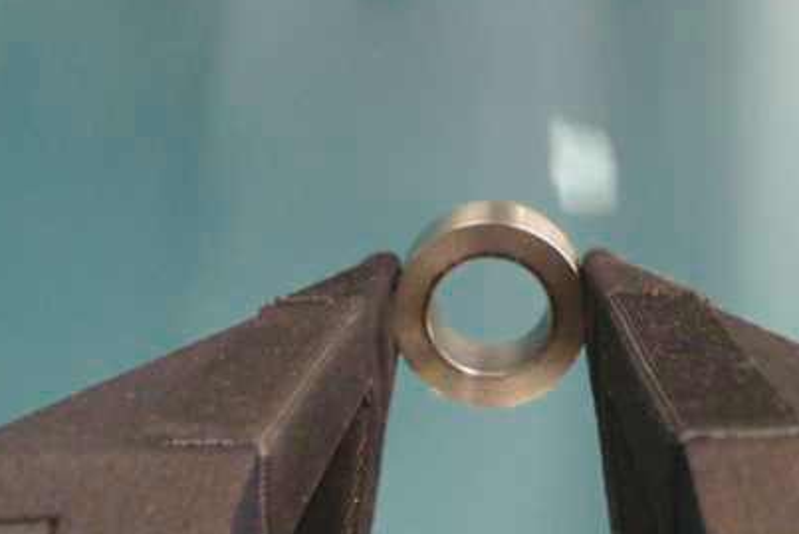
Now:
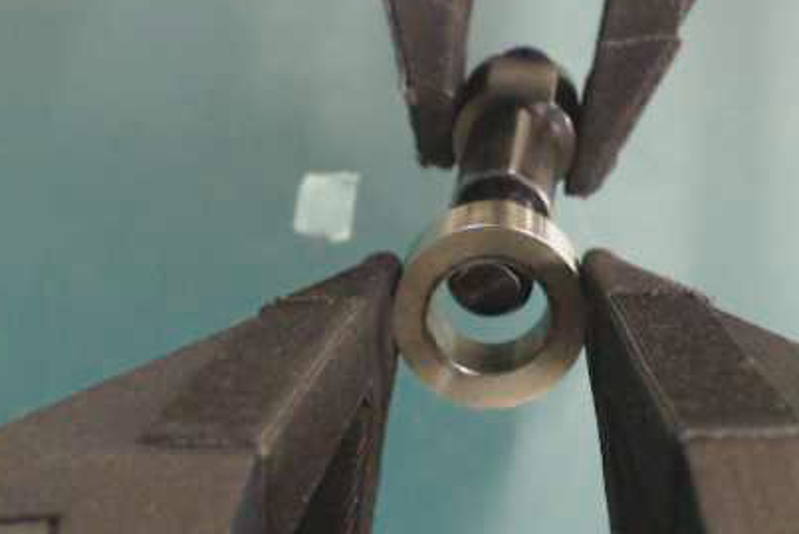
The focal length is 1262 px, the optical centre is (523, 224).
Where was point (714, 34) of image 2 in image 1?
out of view
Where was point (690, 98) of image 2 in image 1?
out of view
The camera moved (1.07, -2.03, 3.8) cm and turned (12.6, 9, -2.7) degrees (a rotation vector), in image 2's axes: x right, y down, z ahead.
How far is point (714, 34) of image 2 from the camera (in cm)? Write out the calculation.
In image 1: out of view, so can't triangulate
Depth by eye ≈ 22.6 cm
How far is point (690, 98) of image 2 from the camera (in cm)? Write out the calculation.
In image 1: out of view, so can't triangulate
Depth by eye ≈ 21.8 cm
